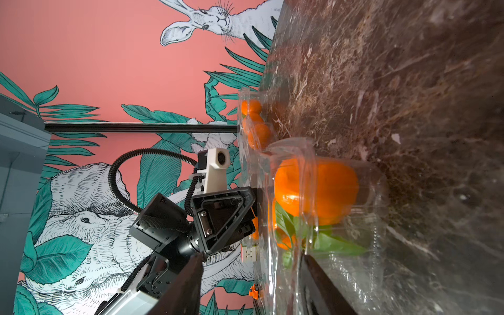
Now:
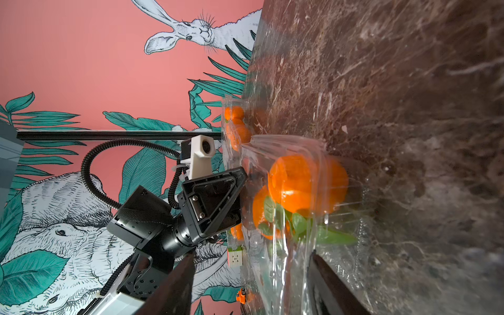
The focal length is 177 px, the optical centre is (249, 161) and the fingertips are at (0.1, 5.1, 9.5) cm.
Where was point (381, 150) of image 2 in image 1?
[455, 172]
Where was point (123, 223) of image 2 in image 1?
[143, 228]
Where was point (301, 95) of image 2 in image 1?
[334, 92]
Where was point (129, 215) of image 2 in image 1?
[149, 222]
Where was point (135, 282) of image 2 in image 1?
[153, 282]
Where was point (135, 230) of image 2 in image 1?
[154, 235]
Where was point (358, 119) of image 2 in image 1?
[419, 128]
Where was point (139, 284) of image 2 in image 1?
[157, 285]
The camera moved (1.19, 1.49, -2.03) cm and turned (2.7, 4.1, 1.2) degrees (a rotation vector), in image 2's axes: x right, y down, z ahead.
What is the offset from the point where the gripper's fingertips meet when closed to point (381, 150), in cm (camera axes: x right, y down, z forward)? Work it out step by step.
Match in image 1: (455, 172)
Lens distortion: small
Corrected for the turn = (455, 172) rotated by (-2.7, -4.1, -1.2) degrees = (428, 175)
Disparity in x = 428 − 381 = 47 px
Pixels from centre = 428 − 249 = 179 px
Depth = (focal length × move right − pixels from centre × move ahead) / disparity = (177 × 1.19 − 179 × (-2.03)) / 47 = (210.63 − (-363.37)) / 47 = 574 / 47 = 12.2 cm
Right of the camera = (x − centre x) × depth / focal length = (381 − 249) × 12.2 / 177 = 9.1 cm
Down from the camera = (y − centre y) × depth / focal length = (150 − 161) × 12.2 / 177 = -0.8 cm
From the fingertips = (right, down, depth) − fingertips = (9.1, -0.8, 12.2) − (0.1, 5.1, 9.5) = (9.0, -5.9, 2.7) cm
Would closing now pinch that exact spot? no
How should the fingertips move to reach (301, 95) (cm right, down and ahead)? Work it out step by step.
Match in image 1: (334, 92)
Lens distortion: small
Corrected for the turn = (334, 92) rotated by (-2.7, -4.1, -1.2) degrees = (316, 102)
Disparity in x = 316 − 301 = 15 px
Pixels from centre = 316 − 249 = 67 px
Depth = (focal length × move right − pixels from centre × move ahead) / disparity = (177 × 1.19 − 67 × (-2.03)) / 15 = (210.63 − (-136.01)) / 15 = 346.64 / 15 = 23.1 cm
Right of the camera ≈ 6.8 cm
Down from the camera ≈ -8.0 cm
From the fingertips = (right, down, depth) − fingertips = (6.8, -8.0, 23.1) − (0.1, 5.1, 9.5) = (6.7, -13.1, 13.6) cm
Would closing now pinch that exact spot? no
